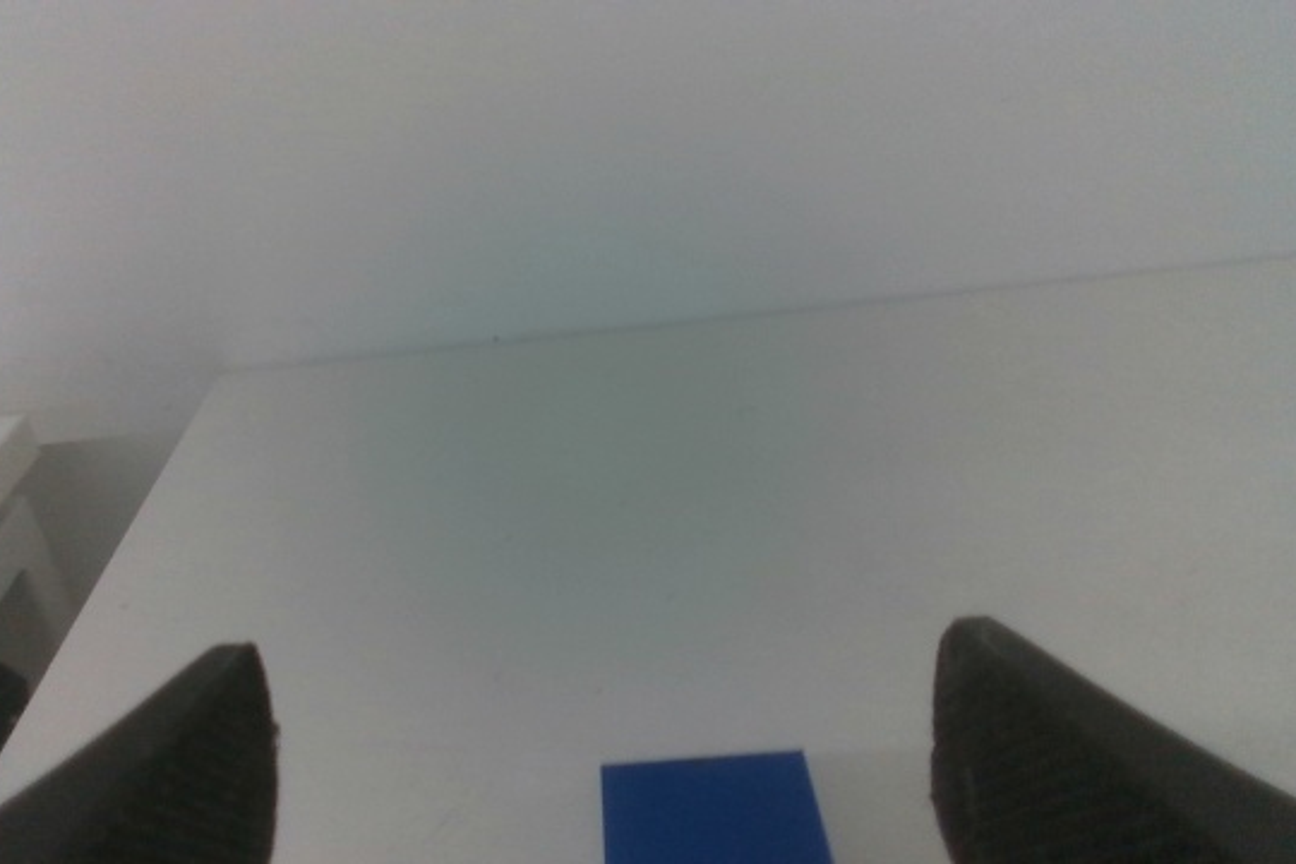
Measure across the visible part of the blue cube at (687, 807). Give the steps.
True size ≈ 5.0 cm
Endpoints: (603, 807), (817, 807)
Size in pixels = 817 - 603 = 214 px
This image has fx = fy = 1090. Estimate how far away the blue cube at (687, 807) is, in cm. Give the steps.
Depth = focal length * true size / size in pixels = 1090 * 5.0 / 214 = 25.5 cm
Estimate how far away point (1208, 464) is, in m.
0.45
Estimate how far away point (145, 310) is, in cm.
61.8
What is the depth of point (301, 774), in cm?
35.6
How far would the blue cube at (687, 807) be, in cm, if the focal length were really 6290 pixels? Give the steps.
Depth = focal length * true size / size in pixels = 6290 * 5.0 / 214 = 147.0 cm
